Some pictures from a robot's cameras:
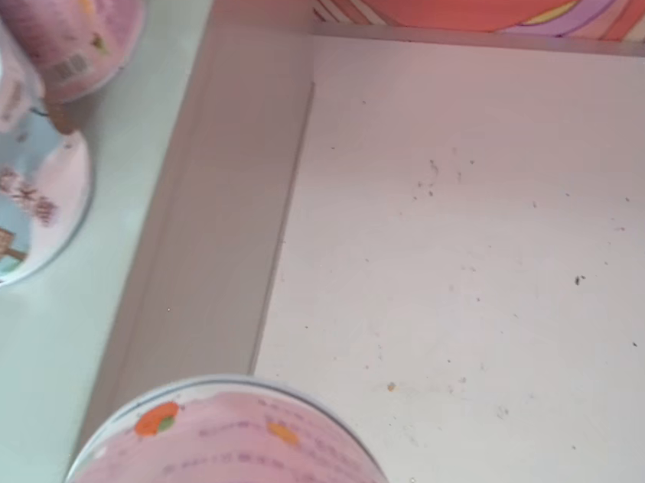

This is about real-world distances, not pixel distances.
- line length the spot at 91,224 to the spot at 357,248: 39.7cm
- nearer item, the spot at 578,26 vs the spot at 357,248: the spot at 357,248
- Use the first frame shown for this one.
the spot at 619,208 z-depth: 57.9cm
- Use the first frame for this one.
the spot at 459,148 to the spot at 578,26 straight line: 20.2cm
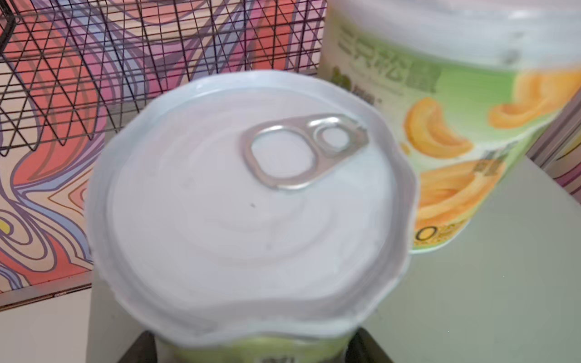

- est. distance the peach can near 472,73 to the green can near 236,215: 6.2cm
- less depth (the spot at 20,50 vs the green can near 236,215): the green can near 236,215
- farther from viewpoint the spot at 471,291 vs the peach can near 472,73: the spot at 471,291
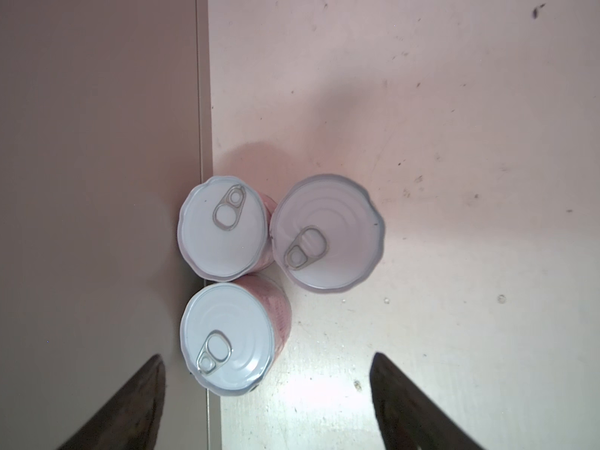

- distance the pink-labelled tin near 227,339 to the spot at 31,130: 15.8cm
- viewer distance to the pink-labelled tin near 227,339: 17.7cm
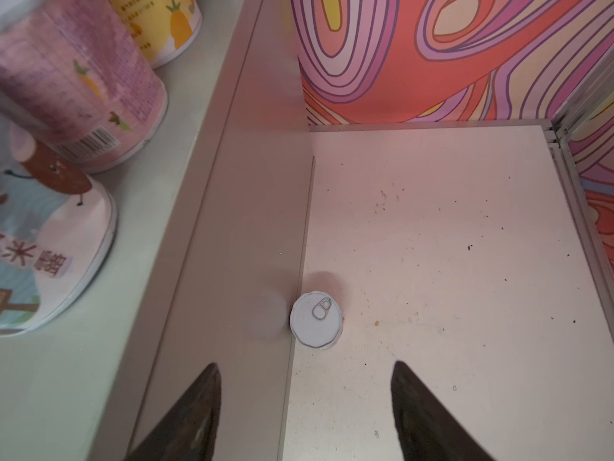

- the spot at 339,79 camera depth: 53.0cm
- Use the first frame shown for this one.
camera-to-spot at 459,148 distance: 60.4cm
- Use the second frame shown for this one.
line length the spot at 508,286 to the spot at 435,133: 7.4cm
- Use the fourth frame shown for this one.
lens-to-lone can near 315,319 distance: 37.1cm
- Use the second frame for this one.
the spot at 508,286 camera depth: 12.7cm
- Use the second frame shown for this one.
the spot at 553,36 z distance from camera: 7.1cm
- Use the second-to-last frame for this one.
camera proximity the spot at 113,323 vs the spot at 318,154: the spot at 113,323
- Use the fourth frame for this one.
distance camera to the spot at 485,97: 52.6cm
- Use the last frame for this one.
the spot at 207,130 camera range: 14.4cm
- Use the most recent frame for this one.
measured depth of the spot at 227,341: 18.1cm
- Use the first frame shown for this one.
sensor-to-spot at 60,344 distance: 16.0cm
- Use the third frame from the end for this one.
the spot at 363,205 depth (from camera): 7.5cm
